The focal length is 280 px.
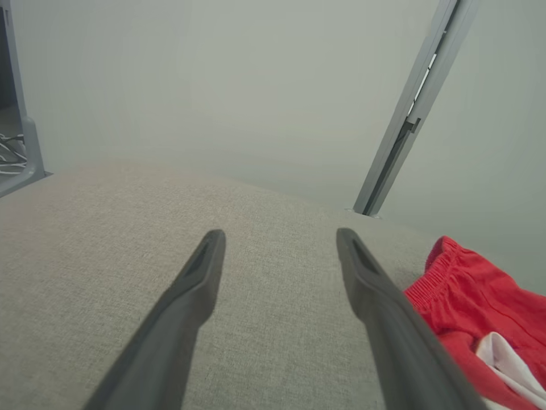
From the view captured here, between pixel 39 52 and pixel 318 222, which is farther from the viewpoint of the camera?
pixel 39 52

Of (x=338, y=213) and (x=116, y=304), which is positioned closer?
(x=116, y=304)

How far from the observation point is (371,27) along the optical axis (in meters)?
0.57

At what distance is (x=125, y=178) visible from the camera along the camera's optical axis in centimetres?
39.7

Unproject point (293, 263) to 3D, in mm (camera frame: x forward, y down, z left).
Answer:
(289, 62, -21)

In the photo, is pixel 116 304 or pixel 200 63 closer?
pixel 116 304

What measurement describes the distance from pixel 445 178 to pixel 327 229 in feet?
1.57

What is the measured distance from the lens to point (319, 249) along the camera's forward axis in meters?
0.32

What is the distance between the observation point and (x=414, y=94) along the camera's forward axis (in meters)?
0.61

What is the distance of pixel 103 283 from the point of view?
0.738 ft

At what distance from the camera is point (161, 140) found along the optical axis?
0.77 meters

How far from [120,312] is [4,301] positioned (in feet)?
0.27

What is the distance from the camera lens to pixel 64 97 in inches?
30.44

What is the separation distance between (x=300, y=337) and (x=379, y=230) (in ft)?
0.81

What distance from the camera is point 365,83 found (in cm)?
61.4

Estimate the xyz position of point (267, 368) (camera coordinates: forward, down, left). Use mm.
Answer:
(189, 114, 4)

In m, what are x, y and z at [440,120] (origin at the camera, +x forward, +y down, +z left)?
(0.626, -0.194, -0.382)

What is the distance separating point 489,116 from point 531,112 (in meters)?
0.09

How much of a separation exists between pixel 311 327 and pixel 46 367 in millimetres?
181

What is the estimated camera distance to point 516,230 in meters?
0.69

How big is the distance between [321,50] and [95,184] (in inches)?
19.96

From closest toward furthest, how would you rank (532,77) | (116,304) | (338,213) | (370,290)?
(370,290), (116,304), (338,213), (532,77)

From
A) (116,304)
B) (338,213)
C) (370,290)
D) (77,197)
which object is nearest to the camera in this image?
(370,290)
